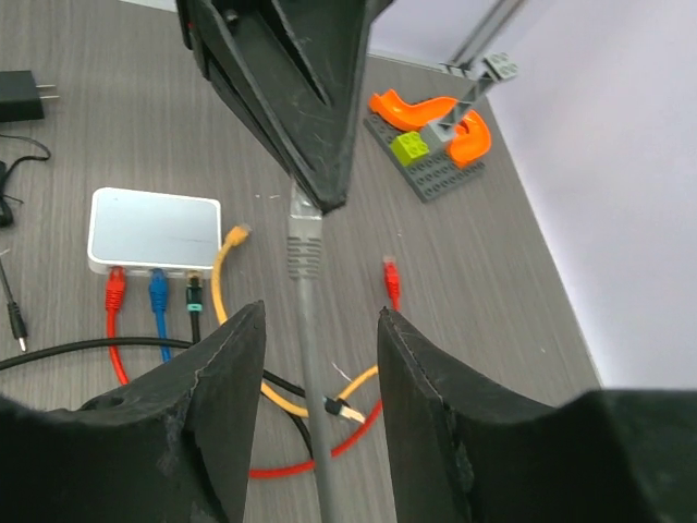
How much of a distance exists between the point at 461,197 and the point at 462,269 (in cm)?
10.5

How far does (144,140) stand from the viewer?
0.440 metres

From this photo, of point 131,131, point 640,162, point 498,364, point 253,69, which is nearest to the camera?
point 253,69

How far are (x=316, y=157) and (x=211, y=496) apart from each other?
11.8 cm

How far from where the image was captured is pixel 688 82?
0.504 m

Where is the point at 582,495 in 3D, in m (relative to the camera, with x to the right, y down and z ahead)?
(0.018, 0.018, 0.037)

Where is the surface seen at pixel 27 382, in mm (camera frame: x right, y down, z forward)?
(-224, 85, 316)

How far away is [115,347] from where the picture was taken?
1.116 feet

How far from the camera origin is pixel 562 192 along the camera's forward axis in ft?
2.071

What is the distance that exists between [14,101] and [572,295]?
63.2 centimetres

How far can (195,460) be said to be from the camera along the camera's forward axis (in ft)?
0.237

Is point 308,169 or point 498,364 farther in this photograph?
point 498,364

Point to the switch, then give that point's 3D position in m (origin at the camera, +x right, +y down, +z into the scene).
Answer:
(154,227), at (-0.162, -0.028, 0.383)

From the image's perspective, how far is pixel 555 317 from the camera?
0.578 m

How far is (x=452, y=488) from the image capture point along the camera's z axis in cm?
6.1

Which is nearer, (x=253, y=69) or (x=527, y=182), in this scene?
(x=253, y=69)

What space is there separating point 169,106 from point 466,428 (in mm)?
492

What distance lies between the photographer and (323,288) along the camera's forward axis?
455 mm
